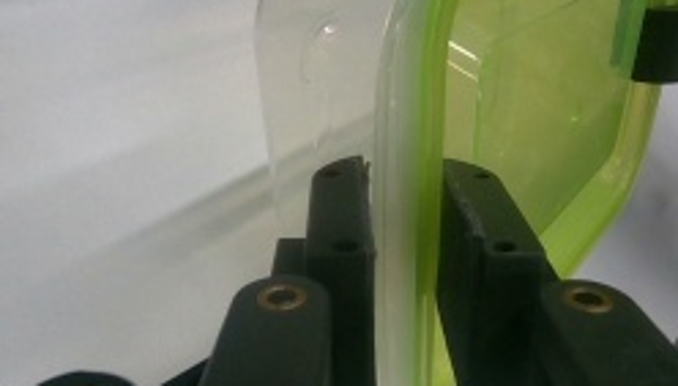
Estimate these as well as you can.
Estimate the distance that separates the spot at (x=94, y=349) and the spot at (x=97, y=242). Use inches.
1.0
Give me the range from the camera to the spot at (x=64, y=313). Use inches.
5.2
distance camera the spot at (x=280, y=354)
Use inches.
2.5
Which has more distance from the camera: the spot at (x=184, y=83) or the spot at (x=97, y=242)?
spot at (x=184, y=83)
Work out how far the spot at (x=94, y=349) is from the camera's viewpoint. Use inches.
5.2
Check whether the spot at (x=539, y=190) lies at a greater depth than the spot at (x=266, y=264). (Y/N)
Y.
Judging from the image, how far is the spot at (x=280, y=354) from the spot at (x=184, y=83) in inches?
5.2
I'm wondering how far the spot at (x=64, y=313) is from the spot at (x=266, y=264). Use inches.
2.1
